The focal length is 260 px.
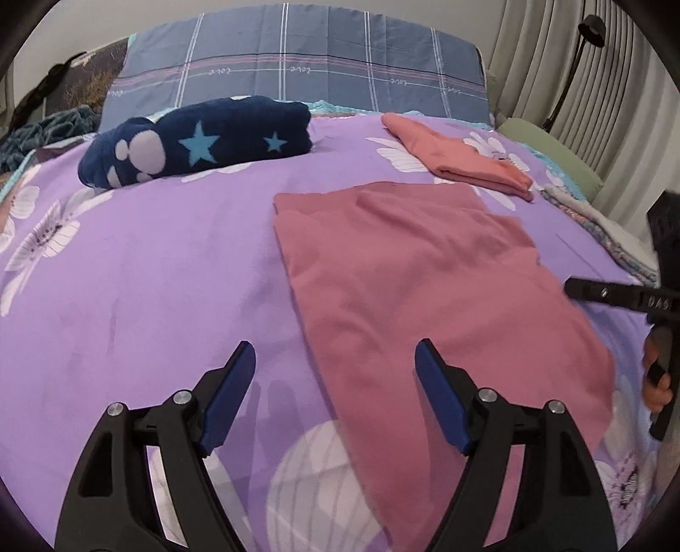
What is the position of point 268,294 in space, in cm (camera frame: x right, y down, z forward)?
(-4.2, 1.1, 15.6)

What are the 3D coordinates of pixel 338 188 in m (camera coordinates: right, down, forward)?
(0.001, -0.080, 0.229)

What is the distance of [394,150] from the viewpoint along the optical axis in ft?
1.055

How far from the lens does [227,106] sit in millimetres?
251

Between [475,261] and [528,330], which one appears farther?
[475,261]

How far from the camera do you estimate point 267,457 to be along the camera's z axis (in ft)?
0.328

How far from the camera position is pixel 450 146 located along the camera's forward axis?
0.378m

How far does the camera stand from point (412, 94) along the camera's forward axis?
0.761 meters

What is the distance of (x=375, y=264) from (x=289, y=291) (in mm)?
62

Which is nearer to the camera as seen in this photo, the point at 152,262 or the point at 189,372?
the point at 189,372

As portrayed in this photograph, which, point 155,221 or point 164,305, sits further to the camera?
point 155,221

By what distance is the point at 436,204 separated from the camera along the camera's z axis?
0.218 meters

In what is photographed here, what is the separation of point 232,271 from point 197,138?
0.687 feet

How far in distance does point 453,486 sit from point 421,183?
0.875ft

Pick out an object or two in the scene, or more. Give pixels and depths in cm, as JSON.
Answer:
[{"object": "rolled navy blanket", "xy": [200, 140], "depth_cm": 25.2}, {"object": "salmon garment", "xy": [463, 157], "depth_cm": 32.8}, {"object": "dusty pink garment", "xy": [425, 289], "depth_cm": 17.5}]

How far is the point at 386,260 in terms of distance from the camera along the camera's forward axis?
183 mm

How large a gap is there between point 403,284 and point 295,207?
10.4 cm

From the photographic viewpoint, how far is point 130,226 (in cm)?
18.7
